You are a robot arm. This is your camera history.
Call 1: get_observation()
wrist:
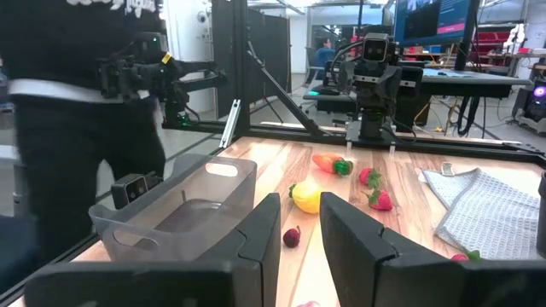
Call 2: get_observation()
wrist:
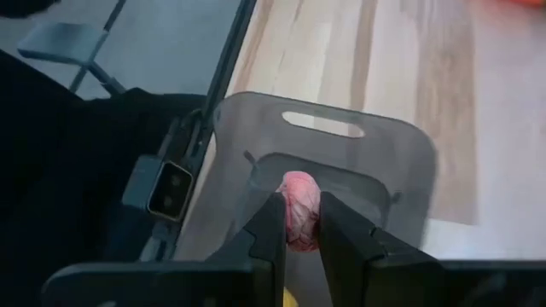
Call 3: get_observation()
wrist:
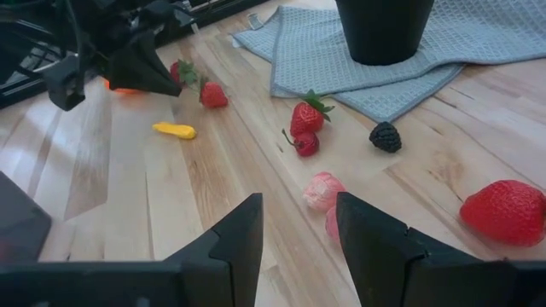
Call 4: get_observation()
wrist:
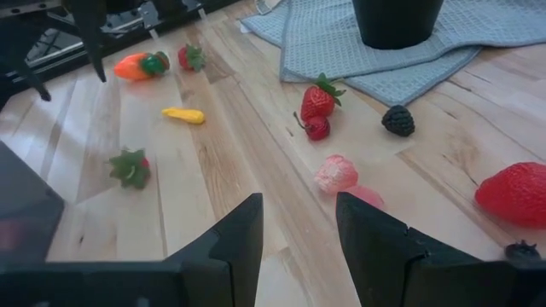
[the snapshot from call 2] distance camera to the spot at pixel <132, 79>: 156.9 cm
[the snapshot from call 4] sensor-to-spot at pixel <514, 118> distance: 22.2 cm
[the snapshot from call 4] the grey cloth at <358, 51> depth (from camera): 33.8 cm
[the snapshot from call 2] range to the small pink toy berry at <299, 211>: 9.6 cm
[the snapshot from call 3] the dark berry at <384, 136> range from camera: 23.3 cm
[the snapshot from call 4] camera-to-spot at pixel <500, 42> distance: 27.9 cm
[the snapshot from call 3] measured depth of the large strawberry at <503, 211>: 15.9 cm
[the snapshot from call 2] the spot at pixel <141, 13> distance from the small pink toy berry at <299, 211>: 212.9 cm
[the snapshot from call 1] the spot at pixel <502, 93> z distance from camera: 98.9 cm
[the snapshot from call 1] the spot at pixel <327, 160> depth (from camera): 57.7 cm
